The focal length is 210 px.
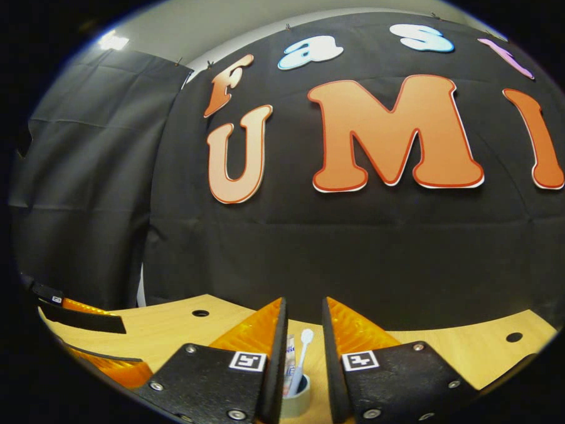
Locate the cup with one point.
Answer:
[300, 402]

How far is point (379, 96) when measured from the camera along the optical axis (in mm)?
316

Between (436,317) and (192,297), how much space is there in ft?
2.527

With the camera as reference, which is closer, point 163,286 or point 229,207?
point 229,207

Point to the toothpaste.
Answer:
(290, 359)

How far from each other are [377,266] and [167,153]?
804 millimetres

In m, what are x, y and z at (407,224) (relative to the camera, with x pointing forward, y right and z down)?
(0.316, 0.226, 0.026)

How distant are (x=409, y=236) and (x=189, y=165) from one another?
699 millimetres

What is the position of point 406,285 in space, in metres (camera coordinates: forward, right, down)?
(0.319, 0.242, 0.165)

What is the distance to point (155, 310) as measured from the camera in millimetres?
444

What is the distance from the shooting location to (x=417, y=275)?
30.7cm

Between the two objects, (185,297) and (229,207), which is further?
(185,297)

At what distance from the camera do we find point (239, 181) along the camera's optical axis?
0.527m

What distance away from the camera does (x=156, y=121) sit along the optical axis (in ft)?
2.187

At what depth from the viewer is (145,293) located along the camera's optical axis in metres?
0.653

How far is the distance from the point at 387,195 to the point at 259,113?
0.401m

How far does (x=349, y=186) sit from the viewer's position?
37.0 centimetres

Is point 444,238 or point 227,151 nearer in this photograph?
point 444,238

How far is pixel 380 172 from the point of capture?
1.099 ft
